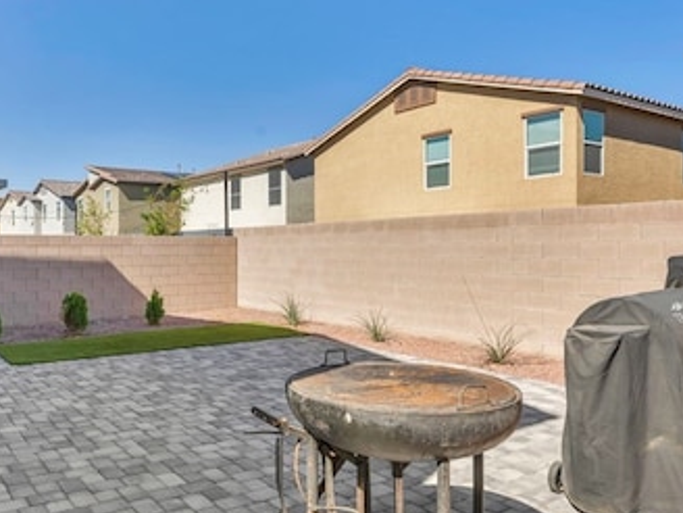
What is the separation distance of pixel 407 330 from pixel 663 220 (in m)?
4.93

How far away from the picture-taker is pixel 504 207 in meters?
14.4

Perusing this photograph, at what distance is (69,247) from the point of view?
42.3ft

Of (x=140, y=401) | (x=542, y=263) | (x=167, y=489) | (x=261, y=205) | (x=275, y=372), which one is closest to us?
(x=167, y=489)

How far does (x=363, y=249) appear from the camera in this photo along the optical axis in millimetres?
13216

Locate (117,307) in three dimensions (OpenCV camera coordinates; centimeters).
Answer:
(-570, 130, 1376)

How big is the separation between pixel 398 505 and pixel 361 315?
32.4 feet

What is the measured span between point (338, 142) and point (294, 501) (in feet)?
50.4

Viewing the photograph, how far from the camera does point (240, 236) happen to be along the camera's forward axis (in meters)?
16.6

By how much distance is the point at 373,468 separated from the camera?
200 inches

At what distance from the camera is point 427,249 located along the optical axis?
1196cm

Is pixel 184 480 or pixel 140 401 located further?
pixel 140 401

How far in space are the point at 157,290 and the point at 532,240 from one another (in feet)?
29.0

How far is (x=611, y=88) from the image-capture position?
46.6 ft

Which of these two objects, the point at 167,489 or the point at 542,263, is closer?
the point at 167,489

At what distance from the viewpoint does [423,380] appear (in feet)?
10.6

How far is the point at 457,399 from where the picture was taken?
9.36 feet

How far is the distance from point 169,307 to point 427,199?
738 centimetres

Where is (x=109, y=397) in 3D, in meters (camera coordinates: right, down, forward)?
(-2.87, 1.75, 6.66)

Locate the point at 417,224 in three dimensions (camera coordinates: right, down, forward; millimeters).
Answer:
(1394, -639, 12176)

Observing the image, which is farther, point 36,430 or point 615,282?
point 615,282

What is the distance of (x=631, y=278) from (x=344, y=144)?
10.6m

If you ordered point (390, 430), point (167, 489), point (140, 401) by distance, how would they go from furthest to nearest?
1. point (140, 401)
2. point (167, 489)
3. point (390, 430)
